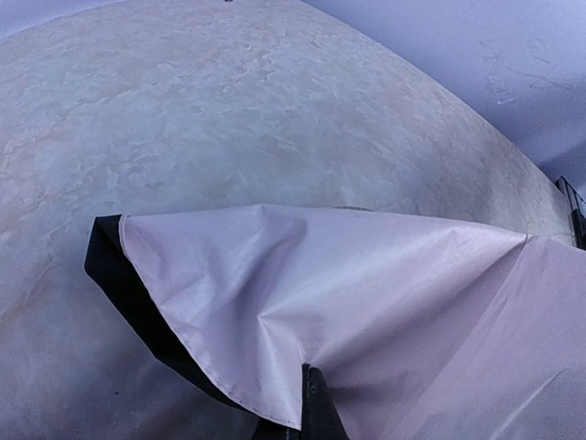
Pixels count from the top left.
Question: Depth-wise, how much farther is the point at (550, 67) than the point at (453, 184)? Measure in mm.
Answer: Roughly 107 mm.

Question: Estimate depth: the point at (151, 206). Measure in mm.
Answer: Roughly 173 mm.

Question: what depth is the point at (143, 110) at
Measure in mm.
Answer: Roughly 216 mm.

